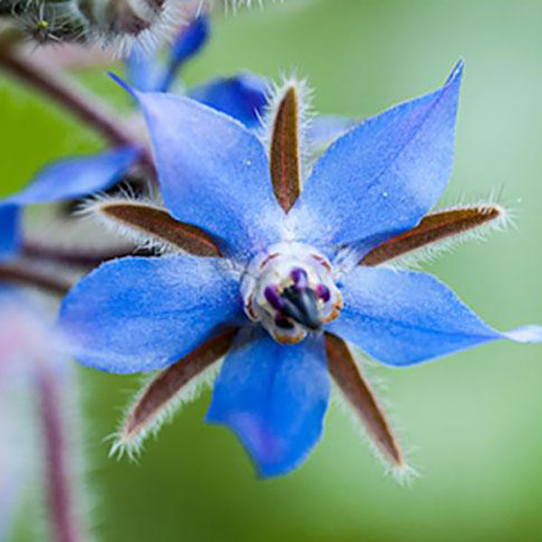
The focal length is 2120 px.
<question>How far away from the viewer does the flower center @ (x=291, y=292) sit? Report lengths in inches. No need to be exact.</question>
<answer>4</answer>
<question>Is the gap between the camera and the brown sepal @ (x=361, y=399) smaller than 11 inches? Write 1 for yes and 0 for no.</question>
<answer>1</answer>
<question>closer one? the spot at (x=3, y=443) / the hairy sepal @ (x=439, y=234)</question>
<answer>hairy sepal @ (x=439, y=234)</answer>
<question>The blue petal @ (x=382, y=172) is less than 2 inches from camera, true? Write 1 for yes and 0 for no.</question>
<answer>0</answer>
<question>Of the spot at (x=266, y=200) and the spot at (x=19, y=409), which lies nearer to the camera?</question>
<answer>spot at (x=266, y=200)</answer>
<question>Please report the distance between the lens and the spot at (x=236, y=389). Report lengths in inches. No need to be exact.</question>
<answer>4</answer>
